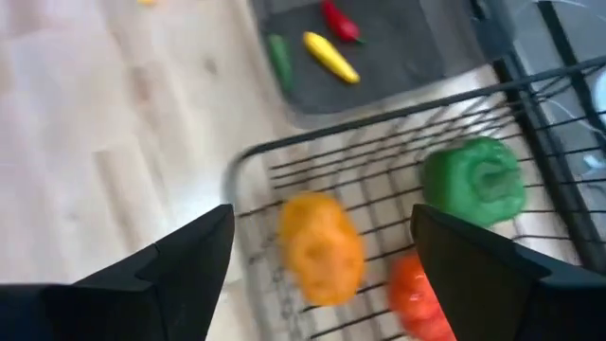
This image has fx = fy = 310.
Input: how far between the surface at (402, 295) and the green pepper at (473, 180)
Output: 10.4 cm
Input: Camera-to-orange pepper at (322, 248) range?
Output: 22.8 cm
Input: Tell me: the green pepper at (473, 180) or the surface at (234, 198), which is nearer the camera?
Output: The green pepper at (473, 180)
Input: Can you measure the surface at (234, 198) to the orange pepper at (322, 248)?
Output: 10.2 cm
